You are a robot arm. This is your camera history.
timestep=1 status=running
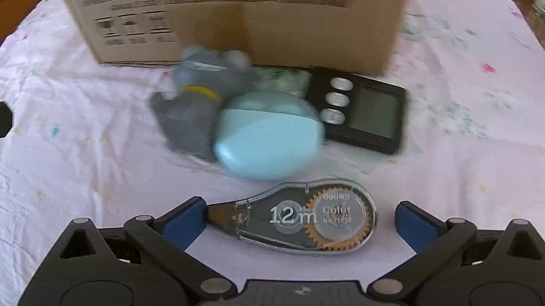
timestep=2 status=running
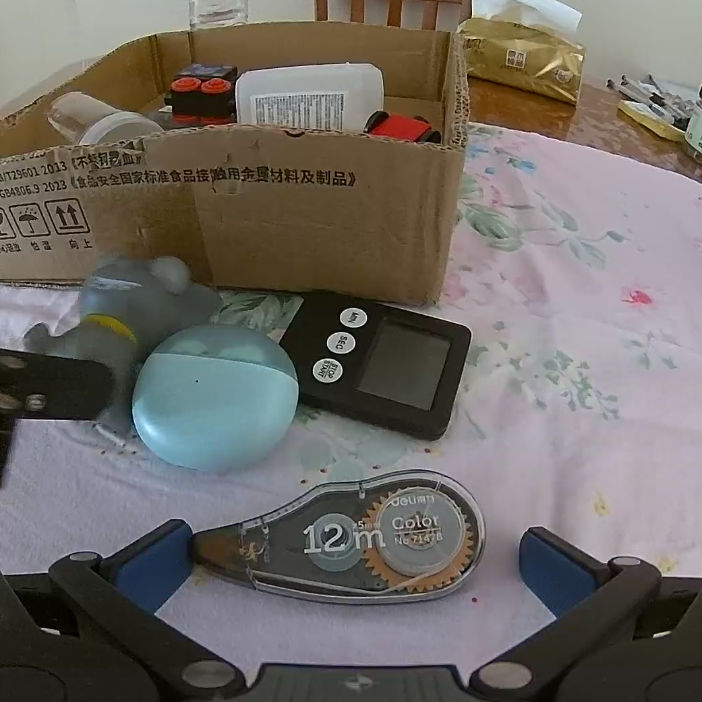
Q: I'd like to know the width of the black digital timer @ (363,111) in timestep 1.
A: Approximately 6.5 centimetres.
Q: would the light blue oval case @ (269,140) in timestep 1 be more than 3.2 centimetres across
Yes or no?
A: Yes.
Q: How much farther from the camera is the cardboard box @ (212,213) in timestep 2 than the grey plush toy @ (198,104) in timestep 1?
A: 2.9 centimetres.
